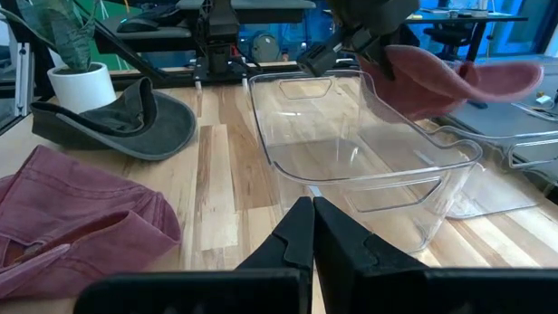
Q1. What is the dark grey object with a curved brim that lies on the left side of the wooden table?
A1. It is a dark grey cap.

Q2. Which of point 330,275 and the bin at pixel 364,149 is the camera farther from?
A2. bin at pixel 364,149

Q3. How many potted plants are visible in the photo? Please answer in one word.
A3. One

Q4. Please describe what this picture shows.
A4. The picture shows a wooden work surface with a clear plastic bin, a dark cap, a reddish fabric item and a plant in a white pot, while a robotic gripper holds a pinkish fabric item above the bin and another gripper is visible in the foreground.

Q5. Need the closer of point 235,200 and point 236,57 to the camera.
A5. point 235,200

